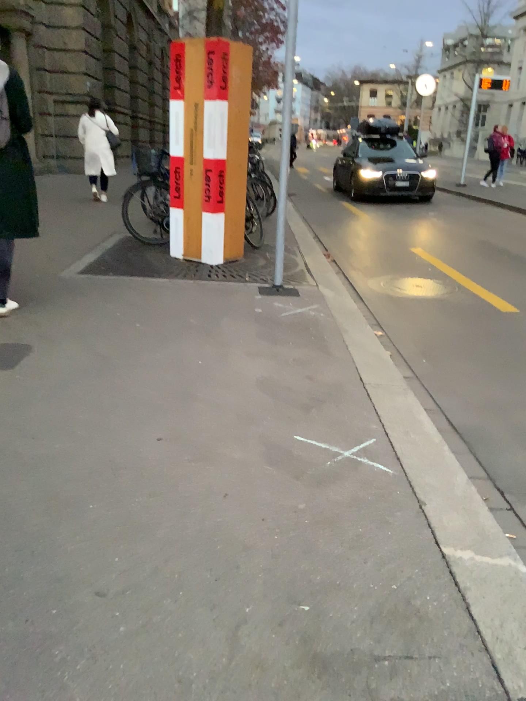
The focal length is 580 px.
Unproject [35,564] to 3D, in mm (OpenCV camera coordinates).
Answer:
(-651, 637, 1671)

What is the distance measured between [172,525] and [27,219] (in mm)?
2727

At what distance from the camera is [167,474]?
216 centimetres

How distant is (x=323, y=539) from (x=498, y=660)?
582 millimetres

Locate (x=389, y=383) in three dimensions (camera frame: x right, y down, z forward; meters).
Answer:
(0.69, 0.22, 3.13)

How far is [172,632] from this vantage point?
4.83ft

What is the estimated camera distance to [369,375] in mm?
3221

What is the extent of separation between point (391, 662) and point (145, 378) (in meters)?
1.91

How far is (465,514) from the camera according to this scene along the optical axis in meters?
2.04

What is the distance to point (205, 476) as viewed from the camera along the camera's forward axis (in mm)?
2162

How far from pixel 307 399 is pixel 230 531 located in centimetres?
109

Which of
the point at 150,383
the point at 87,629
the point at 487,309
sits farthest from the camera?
the point at 487,309

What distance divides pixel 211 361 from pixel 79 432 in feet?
3.29

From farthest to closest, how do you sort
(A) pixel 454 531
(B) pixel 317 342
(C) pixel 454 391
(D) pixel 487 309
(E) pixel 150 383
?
(D) pixel 487 309
(B) pixel 317 342
(C) pixel 454 391
(E) pixel 150 383
(A) pixel 454 531

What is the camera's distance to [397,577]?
1.70 metres

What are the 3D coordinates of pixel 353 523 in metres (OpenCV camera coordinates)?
(0.31, 0.60, 1.94)

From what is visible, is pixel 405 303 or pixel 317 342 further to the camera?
pixel 405 303

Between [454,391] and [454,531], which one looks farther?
[454,391]

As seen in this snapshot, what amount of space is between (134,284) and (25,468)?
279 cm

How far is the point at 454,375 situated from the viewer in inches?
138

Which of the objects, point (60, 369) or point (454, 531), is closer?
point (454, 531)

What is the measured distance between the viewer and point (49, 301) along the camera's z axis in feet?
13.6

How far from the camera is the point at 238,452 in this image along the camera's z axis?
2344mm
